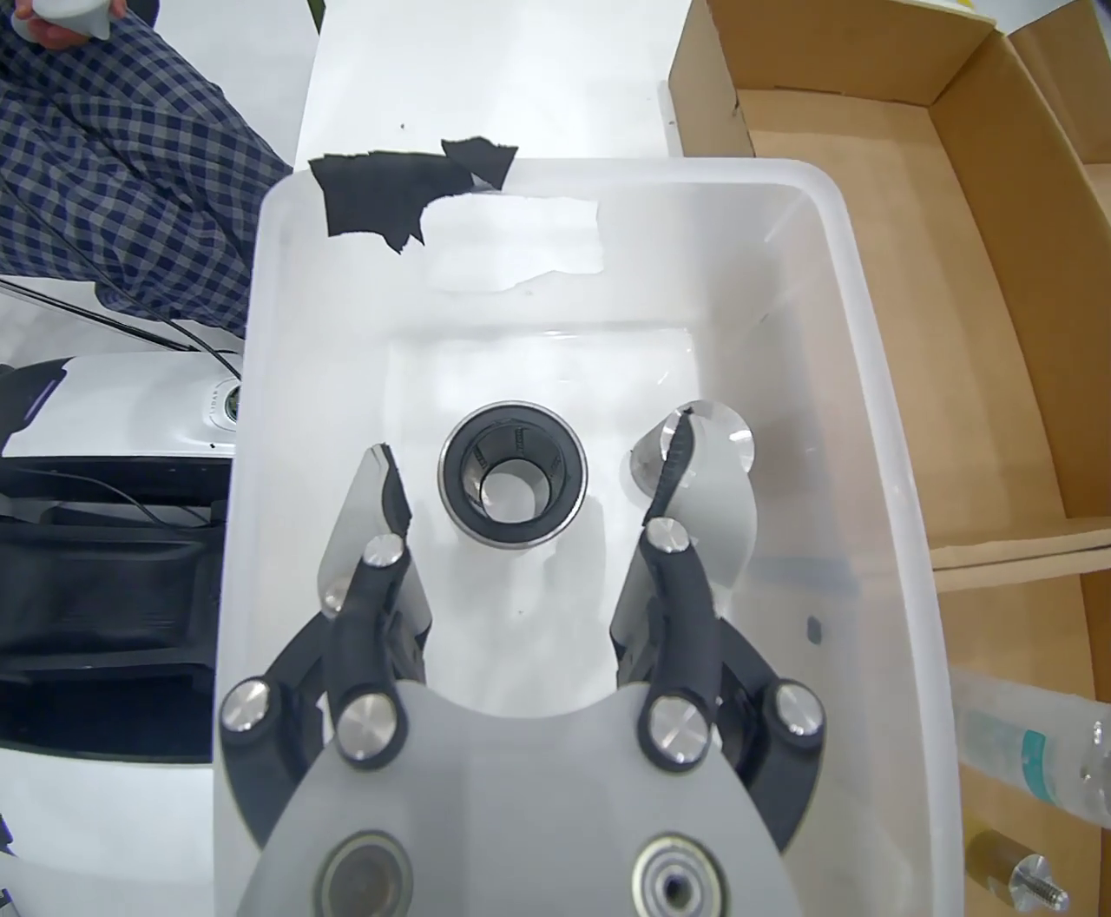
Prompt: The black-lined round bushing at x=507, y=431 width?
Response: 5 cm.

